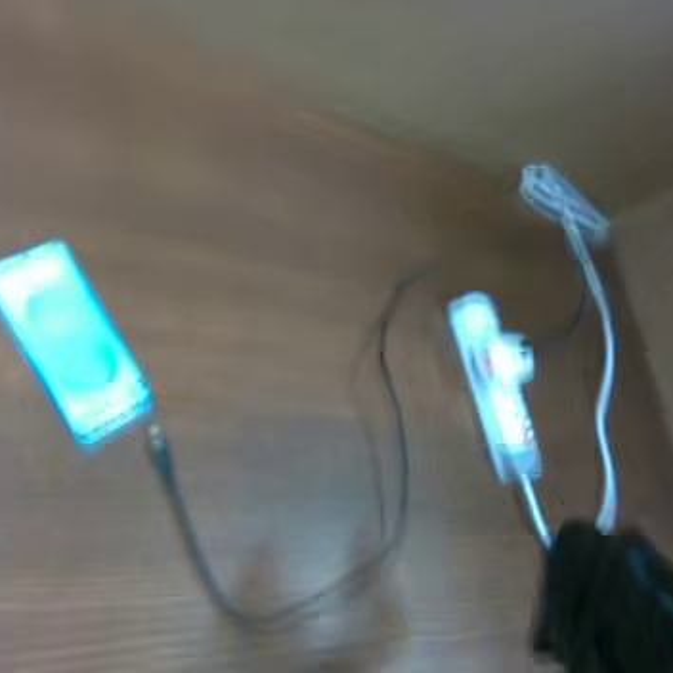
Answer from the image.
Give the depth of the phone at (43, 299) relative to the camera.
roughly 47.3 cm
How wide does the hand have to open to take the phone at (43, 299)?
roughly 6.9 cm
